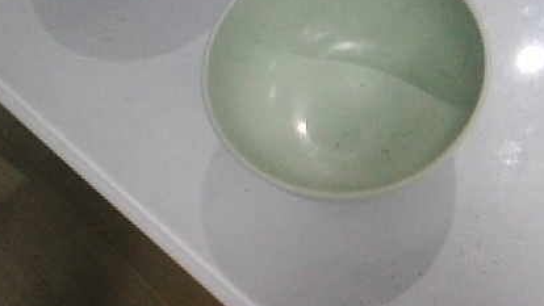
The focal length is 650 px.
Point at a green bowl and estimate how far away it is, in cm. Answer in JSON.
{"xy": [343, 75], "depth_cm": 35.2}
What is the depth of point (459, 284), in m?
0.325
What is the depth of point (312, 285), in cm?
33.2
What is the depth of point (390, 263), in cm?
33.1
